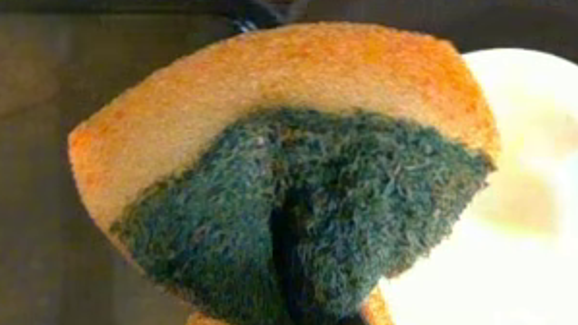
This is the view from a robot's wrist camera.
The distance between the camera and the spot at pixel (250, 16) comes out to 25 centimeters.
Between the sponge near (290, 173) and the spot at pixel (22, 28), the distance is 20 centimeters.
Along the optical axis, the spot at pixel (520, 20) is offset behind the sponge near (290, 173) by 22 centimeters.
